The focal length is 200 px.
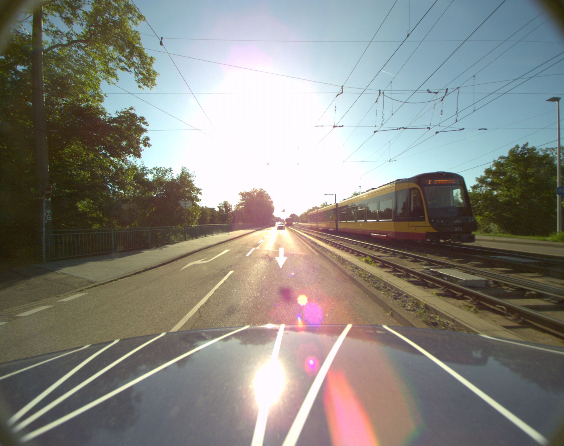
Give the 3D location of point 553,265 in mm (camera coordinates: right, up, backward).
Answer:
(7896, -1178, -5791)

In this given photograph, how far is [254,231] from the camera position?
115 ft

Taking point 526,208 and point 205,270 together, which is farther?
point 526,208

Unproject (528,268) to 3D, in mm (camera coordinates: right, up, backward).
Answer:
(7114, -1247, -5747)

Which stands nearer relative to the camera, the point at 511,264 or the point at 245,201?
the point at 511,264

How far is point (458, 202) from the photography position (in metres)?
9.32

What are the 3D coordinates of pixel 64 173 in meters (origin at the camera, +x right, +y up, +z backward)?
(-10.70, 2.50, -9.67)

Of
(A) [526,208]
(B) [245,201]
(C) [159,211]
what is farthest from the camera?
(B) [245,201]

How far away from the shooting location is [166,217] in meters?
16.8

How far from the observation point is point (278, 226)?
143 ft

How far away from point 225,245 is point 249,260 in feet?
22.3

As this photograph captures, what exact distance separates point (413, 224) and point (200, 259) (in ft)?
32.9

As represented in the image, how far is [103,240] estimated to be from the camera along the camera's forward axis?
10.6 m

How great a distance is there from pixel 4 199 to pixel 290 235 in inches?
761

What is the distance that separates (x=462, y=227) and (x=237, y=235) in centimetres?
2175

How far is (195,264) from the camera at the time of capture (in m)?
8.39

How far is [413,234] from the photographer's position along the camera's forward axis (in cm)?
896

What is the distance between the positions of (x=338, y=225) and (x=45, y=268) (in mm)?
19891

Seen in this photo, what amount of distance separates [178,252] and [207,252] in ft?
5.09

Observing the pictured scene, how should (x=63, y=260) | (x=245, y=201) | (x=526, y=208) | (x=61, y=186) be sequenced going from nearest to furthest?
(x=63, y=260) → (x=61, y=186) → (x=526, y=208) → (x=245, y=201)

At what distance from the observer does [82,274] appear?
274 inches

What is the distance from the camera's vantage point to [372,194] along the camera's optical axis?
12.9 metres
